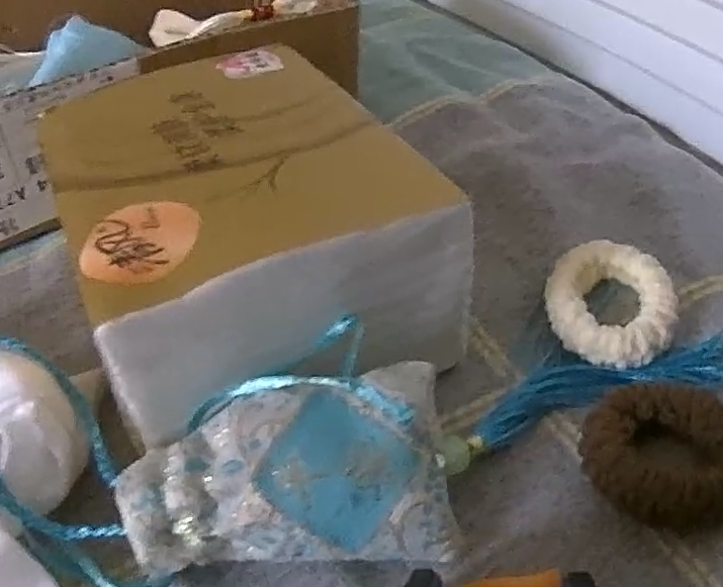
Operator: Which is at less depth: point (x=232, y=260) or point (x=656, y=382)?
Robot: Point (x=232, y=260).
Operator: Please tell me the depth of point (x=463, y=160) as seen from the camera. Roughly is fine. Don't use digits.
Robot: Two hundred ninety-six millimetres.
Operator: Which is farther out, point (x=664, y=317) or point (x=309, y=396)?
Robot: Point (x=664, y=317).
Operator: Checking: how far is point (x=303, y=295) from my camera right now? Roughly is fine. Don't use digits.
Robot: One hundred seventy-five millimetres.
